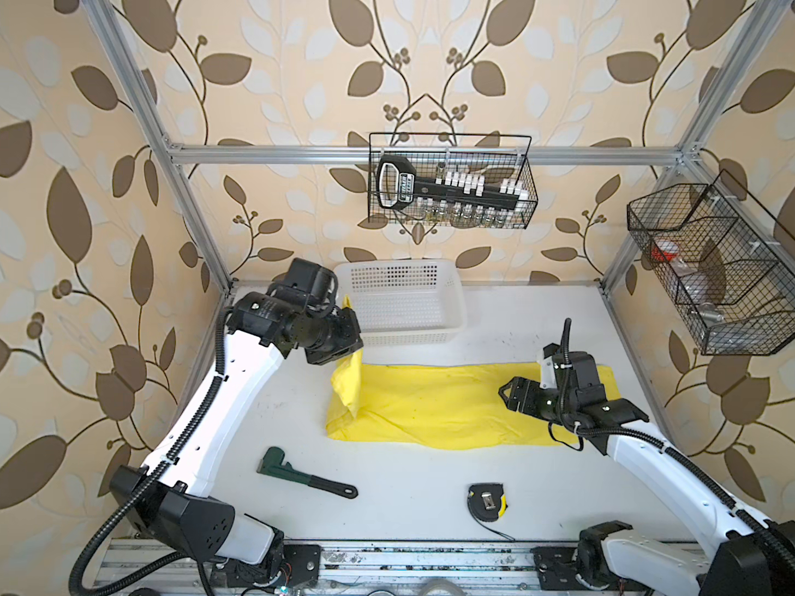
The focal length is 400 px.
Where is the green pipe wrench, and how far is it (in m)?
(274, 463), 0.867 m
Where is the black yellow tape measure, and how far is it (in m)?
(488, 502), 0.804 m
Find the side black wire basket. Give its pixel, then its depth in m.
(715, 252), 0.817 m
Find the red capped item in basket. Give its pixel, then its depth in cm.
(663, 250), 82.4 cm
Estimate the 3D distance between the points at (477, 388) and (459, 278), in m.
0.308
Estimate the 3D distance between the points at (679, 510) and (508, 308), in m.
0.766
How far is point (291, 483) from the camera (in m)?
0.854
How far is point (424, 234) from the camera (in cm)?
113.3
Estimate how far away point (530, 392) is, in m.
0.755
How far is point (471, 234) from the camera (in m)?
1.133
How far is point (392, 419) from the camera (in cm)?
93.3
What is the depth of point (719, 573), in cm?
41.7
